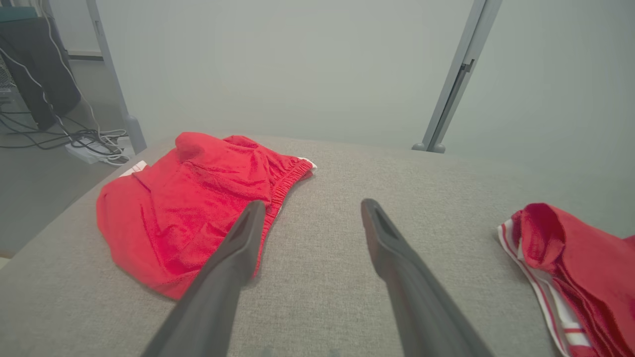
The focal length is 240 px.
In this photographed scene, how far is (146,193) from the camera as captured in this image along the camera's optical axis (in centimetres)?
26.4

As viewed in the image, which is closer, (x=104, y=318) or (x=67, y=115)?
(x=104, y=318)

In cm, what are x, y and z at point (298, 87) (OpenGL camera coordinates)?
(-5.0, 25.3, -72.2)

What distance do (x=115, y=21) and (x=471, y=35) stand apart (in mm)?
948

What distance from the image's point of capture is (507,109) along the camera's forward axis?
0.749 m

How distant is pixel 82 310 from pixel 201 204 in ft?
0.398

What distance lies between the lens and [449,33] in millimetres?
634

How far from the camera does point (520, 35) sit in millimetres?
628

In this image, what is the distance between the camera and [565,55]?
2.123 ft

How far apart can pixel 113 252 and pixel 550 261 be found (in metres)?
0.382

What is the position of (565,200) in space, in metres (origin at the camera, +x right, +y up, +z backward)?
(0.381, -0.041, -0.359)

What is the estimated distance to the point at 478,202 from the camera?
32.3 centimetres

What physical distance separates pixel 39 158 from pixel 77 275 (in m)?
1.292

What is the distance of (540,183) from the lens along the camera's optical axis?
0.400 meters

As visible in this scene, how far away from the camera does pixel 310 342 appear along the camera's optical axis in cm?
17.6

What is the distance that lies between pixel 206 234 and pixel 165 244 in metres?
0.050

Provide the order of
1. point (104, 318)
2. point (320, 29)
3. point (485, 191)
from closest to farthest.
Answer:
point (104, 318) → point (485, 191) → point (320, 29)

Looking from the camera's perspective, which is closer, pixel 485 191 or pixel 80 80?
pixel 485 191

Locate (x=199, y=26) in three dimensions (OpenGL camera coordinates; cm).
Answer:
(-30.7, 38.9, -63.8)

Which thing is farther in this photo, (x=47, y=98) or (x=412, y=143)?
(x=47, y=98)

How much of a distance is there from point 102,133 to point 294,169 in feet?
4.620

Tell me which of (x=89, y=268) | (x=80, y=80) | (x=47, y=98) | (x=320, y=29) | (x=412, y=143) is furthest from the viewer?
(x=80, y=80)

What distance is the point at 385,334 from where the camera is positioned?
18.3cm
